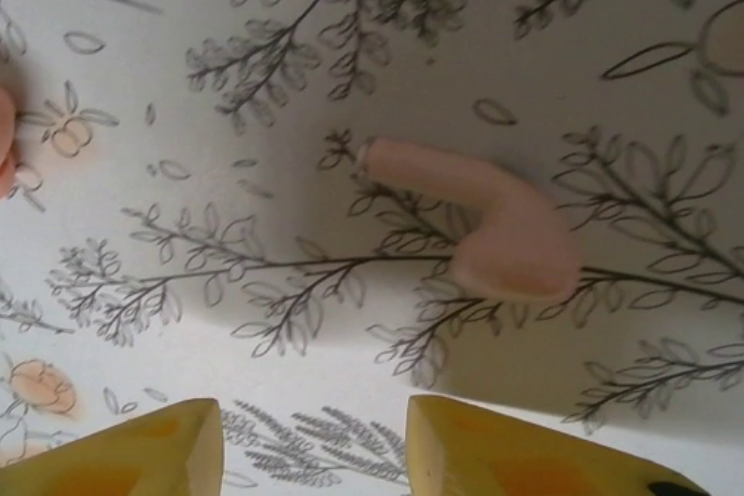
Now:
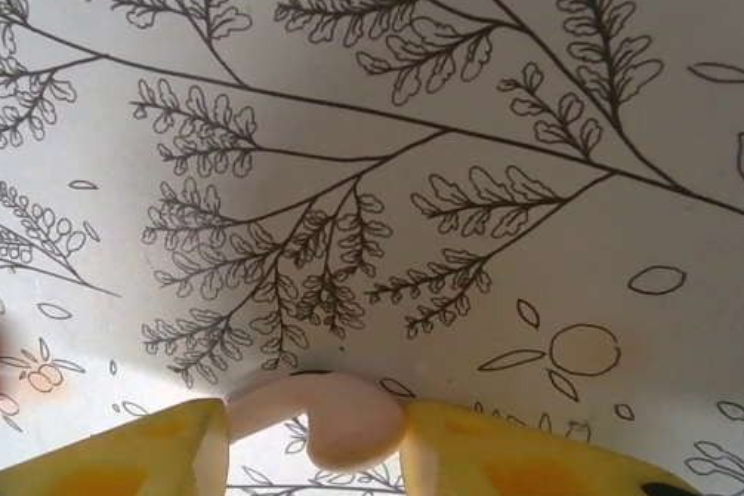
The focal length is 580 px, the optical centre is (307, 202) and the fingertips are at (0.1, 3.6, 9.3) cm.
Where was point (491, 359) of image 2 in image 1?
[621, 60]
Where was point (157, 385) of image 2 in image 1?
[201, 135]
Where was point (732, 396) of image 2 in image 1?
out of view
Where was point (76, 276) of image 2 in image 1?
out of view
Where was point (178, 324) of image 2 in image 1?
[230, 46]
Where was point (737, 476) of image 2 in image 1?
out of view
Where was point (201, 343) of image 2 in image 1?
[257, 70]
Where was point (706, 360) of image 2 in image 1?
out of view
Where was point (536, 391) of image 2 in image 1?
[672, 105]
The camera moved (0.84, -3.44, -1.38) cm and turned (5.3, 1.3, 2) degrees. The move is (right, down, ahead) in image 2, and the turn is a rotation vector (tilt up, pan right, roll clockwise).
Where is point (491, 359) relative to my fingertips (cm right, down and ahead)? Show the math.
Same point in image 1: (621, 60)
Lens distortion: small
Corrected for the turn = (621, 60) rotated by (-5.3, -1.3, -2) degrees = (594, 107)
Parallax in y = 107 - 359 = -252 px
Pixels from centre = 107 - 202 = -95 px
Depth = (focal length * move down - pixels from centre * move ahead) / parallax = (580 * (-3.44) - (-95) * (-1.38)) / (-252) = (-1995.2 - 131.1) / (-252) = -2126.3 / (-252) = 8.4 cm
Right of the camera = (x - centre x) * depth / focal length = (491 - 307) * 8.4 / 580 = 2.7 cm
Down from the camera = (y - centre y) * depth / focal length = (359 - 202) * 8.4 / 580 = 2.3 cm
From the fingertips = (right, down, depth) - fingertips = (2.7, 2.3, 8.4) - (0.1, 3.6, 9.3) = (2.6, -1.3, -0.9) cm
Between the fingers? maybe
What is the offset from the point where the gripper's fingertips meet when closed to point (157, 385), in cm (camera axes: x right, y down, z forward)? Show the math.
Same point in image 1: (201, 135)
Lens distortion: small
Corrected for the turn = (201, 135) rotated by (-5.3, -1.3, -2) degrees = (187, 193)
Parallax in y = 193 - 385 = -192 px
Pixels from centre = 193 - 202 = -9 px
Depth = (focal length * move down - pixels from centre * move ahead) / parallax = (580 * (-3.44) - (-9) * (-1.38)) / (-192) = (-1995.2 - 12.42) / (-192) = -2007.62 / (-192) = 10.5 cm
Right of the camera = (x - centre x) * depth / focal length = (157 - 307) * 10.5 / 580 = -2.7 cm
Down from the camera = (y - centre y) * depth / focal length = (385 - 202) * 10.5 / 580 = 3.3 cm
From the fingertips = (right, down, depth) - fingertips = (-2.7, 3.3, 10.5) - (0.1, 3.6, 9.3) = (-2.8, -0.3, 1.2) cm
Between the fingers? maybe
